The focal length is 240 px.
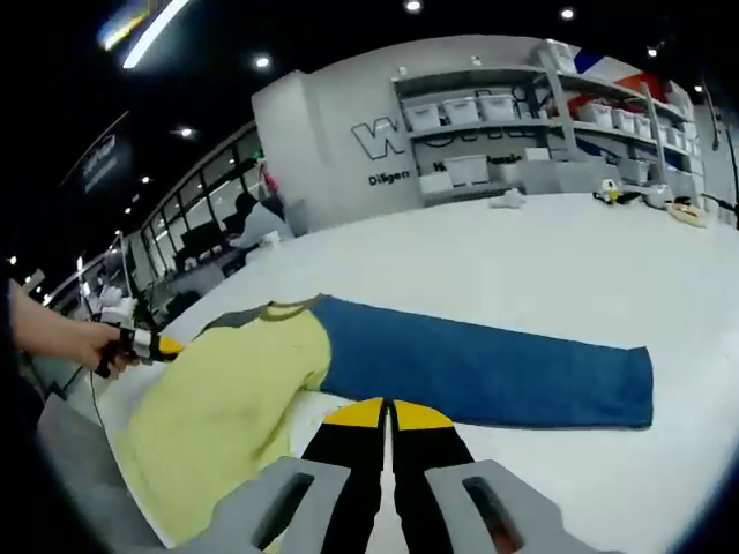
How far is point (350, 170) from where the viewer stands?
2512mm

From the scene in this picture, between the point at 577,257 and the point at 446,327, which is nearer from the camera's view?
the point at 446,327

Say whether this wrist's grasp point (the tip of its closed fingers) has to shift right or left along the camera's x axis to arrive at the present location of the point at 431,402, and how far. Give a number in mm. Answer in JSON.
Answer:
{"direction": "right", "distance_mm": 28}

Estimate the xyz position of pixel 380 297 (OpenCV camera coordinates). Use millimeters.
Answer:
(-4, 12, 375)

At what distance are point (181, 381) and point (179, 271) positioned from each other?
2.81 m

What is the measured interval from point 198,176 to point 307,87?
2.99m

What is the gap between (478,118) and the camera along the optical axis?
5.190ft

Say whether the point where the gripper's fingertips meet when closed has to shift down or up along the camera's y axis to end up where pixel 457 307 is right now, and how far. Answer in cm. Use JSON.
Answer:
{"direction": "up", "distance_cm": 3.2}

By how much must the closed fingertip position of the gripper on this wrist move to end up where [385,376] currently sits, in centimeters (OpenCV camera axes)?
(-1.0, 2.8, 9.4)

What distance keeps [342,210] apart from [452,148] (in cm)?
142.0

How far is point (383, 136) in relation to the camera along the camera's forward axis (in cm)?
228.5

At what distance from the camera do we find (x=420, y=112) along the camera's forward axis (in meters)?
1.66

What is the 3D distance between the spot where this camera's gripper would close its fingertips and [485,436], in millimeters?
78

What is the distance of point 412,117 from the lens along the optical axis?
66.66 inches

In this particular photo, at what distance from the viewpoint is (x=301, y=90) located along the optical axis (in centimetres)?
192.2

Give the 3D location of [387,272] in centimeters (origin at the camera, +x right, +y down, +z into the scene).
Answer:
(0.8, -3.0, 45.5)

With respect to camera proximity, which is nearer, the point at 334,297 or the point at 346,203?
the point at 334,297

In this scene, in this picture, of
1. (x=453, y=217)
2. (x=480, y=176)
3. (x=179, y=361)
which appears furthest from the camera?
(x=480, y=176)

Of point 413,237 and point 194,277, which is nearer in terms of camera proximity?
point 413,237

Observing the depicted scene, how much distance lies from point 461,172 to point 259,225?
1916mm

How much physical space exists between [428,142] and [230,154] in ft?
10.64

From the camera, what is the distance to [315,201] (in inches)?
100.32

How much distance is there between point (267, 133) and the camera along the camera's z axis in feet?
7.24

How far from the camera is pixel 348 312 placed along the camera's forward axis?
343 millimetres

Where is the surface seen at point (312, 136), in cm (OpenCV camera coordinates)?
(-76.4, -164.5, 218.9)

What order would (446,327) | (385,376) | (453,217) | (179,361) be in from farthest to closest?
(453,217)
(179,361)
(446,327)
(385,376)

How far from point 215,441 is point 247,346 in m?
0.18
